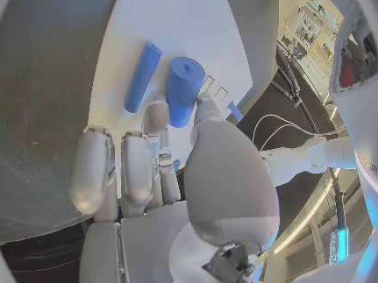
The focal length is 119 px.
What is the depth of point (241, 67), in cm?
20.7
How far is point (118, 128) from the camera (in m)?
0.125
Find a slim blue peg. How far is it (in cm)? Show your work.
Position in the image: (143, 77)
Edges: (128, 112), (154, 45)
Span in pixels = √((154 − 128)² + (112 − 45)²) = 72 px
Physical span ≈ 4.9 cm
Depth = focal length × physical span / span in pixels = 119 × 4.9 / 72 = 8.1 cm
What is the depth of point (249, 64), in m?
0.224
